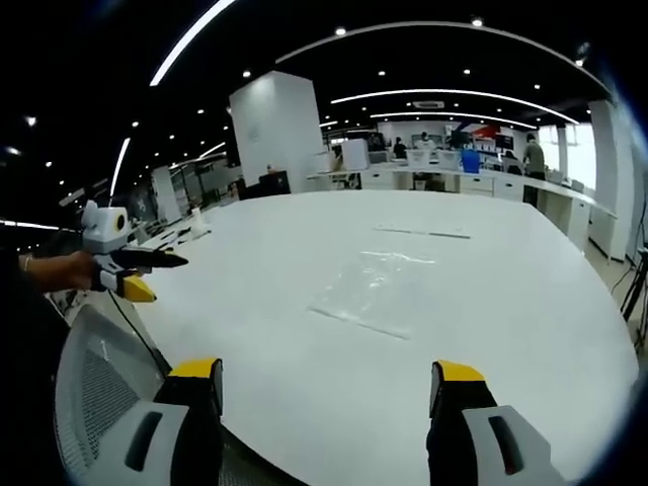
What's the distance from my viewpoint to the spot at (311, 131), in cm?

Around 269.0 cm.

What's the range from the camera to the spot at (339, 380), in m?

The spot at (339, 380) sits about 0.215 m away.

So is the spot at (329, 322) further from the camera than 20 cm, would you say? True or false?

True

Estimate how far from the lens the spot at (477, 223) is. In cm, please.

55.8 cm, roughly.

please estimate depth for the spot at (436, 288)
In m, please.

0.329 m, roughly.

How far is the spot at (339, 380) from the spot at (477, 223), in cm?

It's about 63.9 cm.

